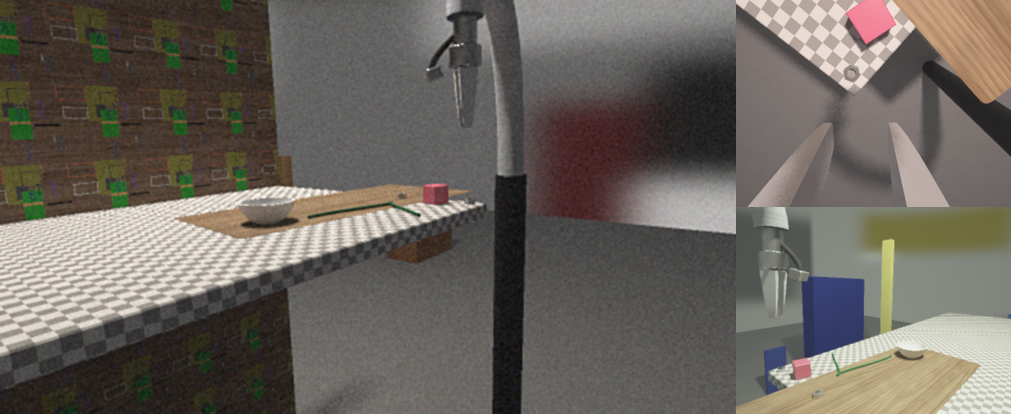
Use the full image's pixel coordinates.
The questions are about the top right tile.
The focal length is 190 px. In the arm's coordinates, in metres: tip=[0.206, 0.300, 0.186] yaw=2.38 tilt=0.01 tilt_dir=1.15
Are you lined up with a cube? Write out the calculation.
Cube: pixel (871, 18)
Spot straight below the gripper: (865, 68)
Offset right in the image ≈ 0.008 m
Offset up in the image ≈ 0.064 m
Image right, in the arm's axes = (cos(yaw), sin(yaw)) = (cos(2.38), sin(2.38)) = (-0.724, 0.690)
Image up, in the arm's axes = (-sin(yaw), cos(yaw)) = (-0.690, -0.724)
Move = offset right × image right + offset up × image up = 0.008 × (-0.724, 0.690) + 0.064 × (-0.690, -0.724) = (-0.050, -0.041) m
Target = tip + move = (0.206, 0.300) + (-0.050, -0.041) = (0.156, 0.259) m
Distance to move = √((-0.050)² + (-0.041)²) = 0.065 m
Lined up (within 0.02 m)? 0.065 ≥ 0.02, so no
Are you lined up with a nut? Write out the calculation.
Nut: pixel (851, 77)
Spot straight below the gripper: (865, 68)
Offset right in the image ≈ -0.021 m
Offset up in the image ≈ -0.010 m
Image right, in the arm's axes = (cos(yaw), sin(yaw)) = (cos(2.38), sin(2.38)) = (-0.724, 0.690)
Image up, in the arm's axes = (-sin(yaw), cos(yaw)) = (-0.690, -0.724)
Move = offset right × image right + offset up × image up = -0.021 × (-0.724, 0.690) + (-0.010) × (-0.690, -0.724) = (0.022, -0.007) m
Target = tip + move = (0.206, 0.300) + (0.022, -0.007) = (0.228, 0.293) m
Distance to move = √(0.022² + (-0.007)²) = 0.023 m
Lined up (within 0.02 m)? 0.023 ≥ 0.02, so no
